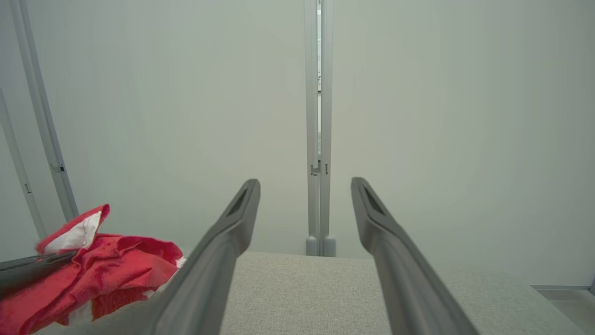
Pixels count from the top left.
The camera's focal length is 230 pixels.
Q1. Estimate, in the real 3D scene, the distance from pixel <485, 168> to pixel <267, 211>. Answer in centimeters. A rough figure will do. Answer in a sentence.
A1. Measured point to point, pixel <485, 168> and pixel <267, 211> are 70 centimeters apart.

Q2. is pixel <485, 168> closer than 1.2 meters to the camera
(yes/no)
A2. Yes.

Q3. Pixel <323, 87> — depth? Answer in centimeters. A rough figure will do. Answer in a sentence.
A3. The camera sees pixel <323, 87> at a depth of 69 centimeters.

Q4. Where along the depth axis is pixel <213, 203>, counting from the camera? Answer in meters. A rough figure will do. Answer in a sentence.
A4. The camera is separated from pixel <213, 203> by 0.82 meters.

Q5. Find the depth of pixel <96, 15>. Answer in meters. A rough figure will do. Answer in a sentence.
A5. The z-distance from the camera to pixel <96, 15> is 0.72 meters.

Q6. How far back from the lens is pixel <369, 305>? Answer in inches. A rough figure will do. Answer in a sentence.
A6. From where the picture was taken, pixel <369, 305> is about 14 inches away.

